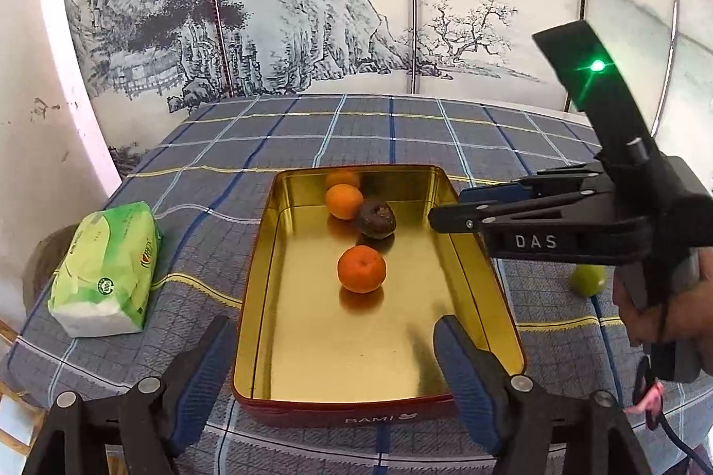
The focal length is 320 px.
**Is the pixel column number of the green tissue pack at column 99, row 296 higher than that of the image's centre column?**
No

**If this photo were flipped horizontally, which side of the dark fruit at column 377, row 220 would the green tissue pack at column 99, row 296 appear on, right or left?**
Right

